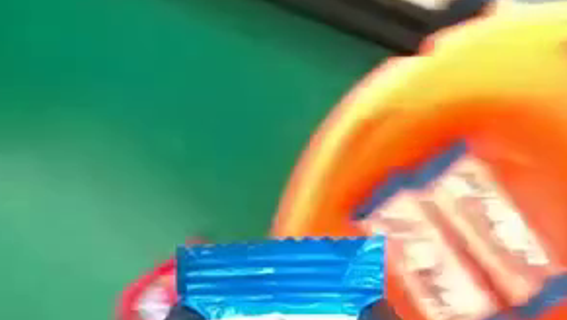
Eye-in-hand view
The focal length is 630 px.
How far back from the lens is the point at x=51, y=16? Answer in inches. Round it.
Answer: Around 12 in.
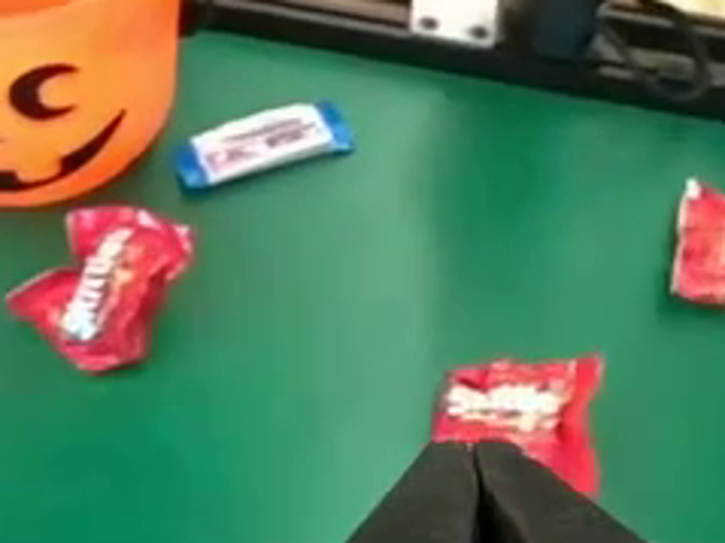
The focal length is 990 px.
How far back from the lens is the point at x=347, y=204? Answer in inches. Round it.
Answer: Around 20 in.
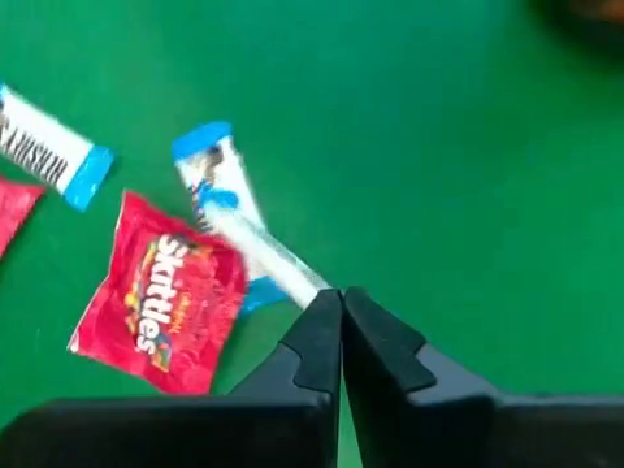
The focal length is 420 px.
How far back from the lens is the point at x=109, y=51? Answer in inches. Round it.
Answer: Around 9 in.
